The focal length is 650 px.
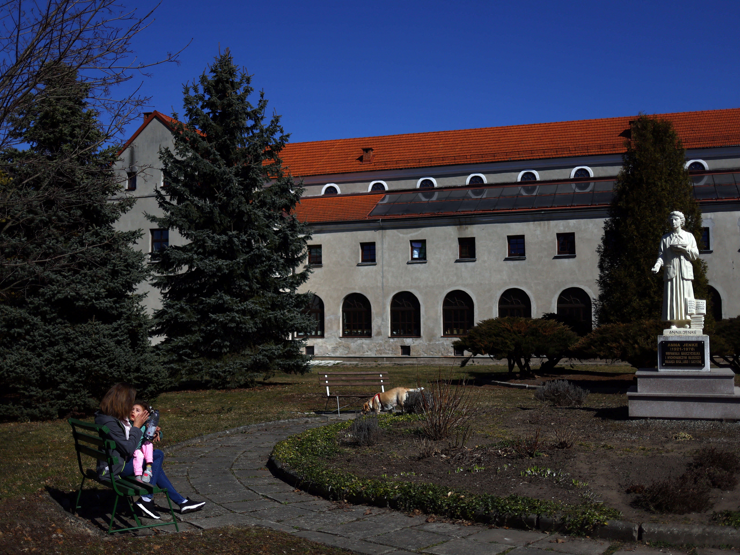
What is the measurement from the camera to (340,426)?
11.5 meters

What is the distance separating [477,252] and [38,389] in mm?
21763

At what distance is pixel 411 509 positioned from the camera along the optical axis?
21.4 ft

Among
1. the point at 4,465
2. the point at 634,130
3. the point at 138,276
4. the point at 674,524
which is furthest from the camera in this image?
the point at 634,130

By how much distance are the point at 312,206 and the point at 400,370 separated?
1252 cm

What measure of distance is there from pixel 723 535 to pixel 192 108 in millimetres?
19064

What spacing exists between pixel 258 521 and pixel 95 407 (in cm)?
855

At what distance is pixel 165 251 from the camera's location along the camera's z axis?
2036 cm

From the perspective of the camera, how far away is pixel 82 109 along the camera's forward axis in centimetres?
1131

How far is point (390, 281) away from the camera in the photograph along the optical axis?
32.0 m

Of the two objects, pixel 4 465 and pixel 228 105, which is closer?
pixel 4 465

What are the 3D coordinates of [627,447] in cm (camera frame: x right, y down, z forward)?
(345, 228, 875)

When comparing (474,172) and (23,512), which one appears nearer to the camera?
(23,512)

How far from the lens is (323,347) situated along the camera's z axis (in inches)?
1292

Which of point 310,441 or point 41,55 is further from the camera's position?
point 310,441

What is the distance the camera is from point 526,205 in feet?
103

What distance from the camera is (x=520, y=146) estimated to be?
124 ft

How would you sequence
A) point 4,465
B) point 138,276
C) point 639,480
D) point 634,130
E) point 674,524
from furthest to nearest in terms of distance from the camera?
point 634,130 → point 138,276 → point 4,465 → point 639,480 → point 674,524

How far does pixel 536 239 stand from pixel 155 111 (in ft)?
68.0

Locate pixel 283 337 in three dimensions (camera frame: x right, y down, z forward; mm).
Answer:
(-2771, 1940, 20924)

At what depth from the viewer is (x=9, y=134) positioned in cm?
794

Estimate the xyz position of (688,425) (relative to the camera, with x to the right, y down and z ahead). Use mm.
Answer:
(5057, 2351, 10355)

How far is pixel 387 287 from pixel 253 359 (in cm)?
1311
